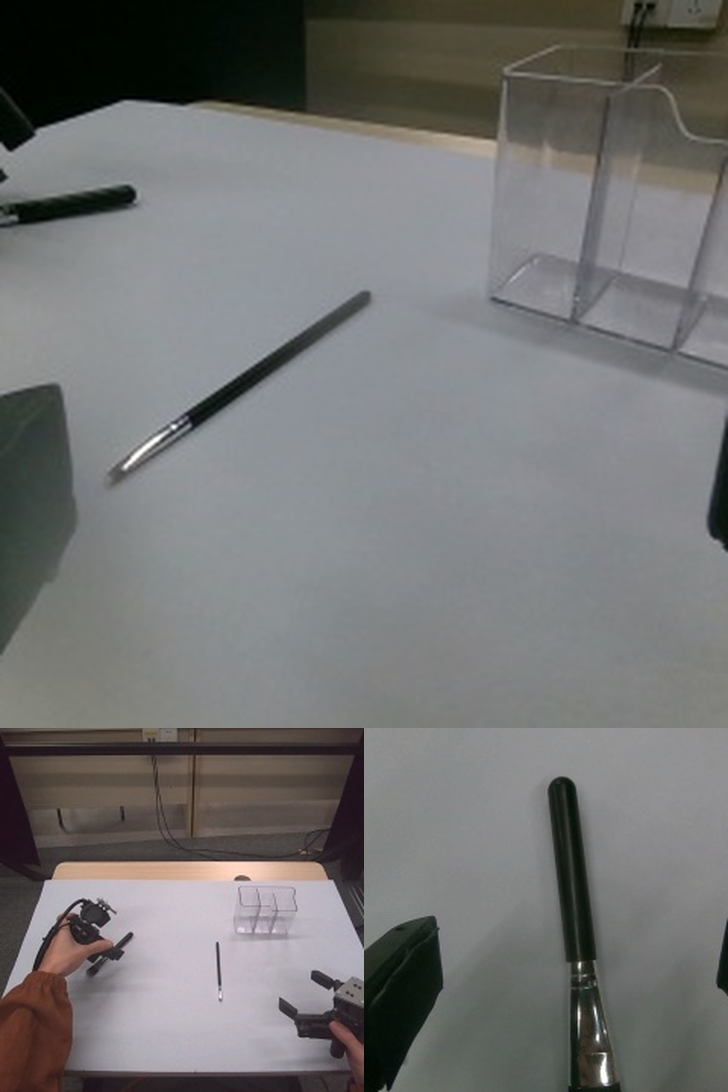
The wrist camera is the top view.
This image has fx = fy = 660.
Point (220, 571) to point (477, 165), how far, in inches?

13.8

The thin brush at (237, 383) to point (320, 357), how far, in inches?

1.5

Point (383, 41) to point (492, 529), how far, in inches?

65.1

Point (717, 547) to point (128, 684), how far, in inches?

6.5

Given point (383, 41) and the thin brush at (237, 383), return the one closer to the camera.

thin brush at (237, 383)

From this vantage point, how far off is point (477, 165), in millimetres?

456

